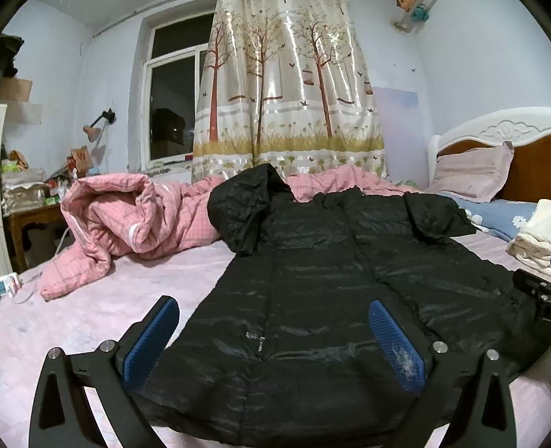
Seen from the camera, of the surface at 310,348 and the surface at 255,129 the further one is the surface at 255,129.
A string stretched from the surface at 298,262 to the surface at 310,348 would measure 24 cm.
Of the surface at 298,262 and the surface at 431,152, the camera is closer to the surface at 298,262.
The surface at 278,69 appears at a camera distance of 115 cm.
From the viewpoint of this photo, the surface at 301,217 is 60 cm away.
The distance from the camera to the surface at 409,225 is 53 cm.
